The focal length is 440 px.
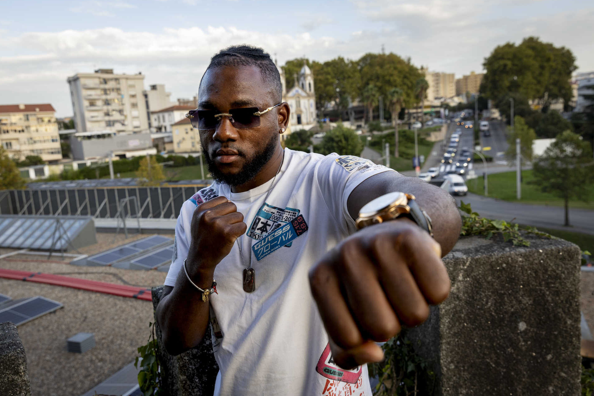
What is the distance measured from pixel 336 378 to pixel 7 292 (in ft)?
41.3

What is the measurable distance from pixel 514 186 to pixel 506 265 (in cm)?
4412

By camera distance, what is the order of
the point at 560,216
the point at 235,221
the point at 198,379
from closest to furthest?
the point at 235,221 < the point at 198,379 < the point at 560,216

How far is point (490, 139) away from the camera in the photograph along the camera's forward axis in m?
70.3

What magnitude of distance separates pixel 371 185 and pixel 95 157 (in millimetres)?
75581

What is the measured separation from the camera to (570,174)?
28430mm

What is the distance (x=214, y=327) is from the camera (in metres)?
1.94

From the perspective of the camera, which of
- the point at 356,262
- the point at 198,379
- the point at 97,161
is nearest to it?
the point at 356,262

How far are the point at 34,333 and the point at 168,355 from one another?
7.58m

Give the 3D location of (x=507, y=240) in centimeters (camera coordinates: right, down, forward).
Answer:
(135, 27, 284)

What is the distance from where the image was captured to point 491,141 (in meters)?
68.6

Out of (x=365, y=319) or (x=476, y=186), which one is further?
(x=476, y=186)

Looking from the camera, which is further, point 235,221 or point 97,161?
point 97,161

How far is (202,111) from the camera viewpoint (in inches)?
75.6

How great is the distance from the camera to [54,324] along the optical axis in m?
9.24

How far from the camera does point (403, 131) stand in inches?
2870

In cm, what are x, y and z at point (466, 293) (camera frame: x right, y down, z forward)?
(102, 58, 267)

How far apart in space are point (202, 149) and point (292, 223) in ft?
2.14

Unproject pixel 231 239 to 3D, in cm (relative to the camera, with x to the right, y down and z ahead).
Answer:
(-23, 14, 155)

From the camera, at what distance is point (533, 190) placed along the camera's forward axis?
39.9 metres

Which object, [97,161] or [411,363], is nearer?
[411,363]

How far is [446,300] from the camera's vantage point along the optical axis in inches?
105

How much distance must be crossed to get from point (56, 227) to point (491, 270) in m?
17.5
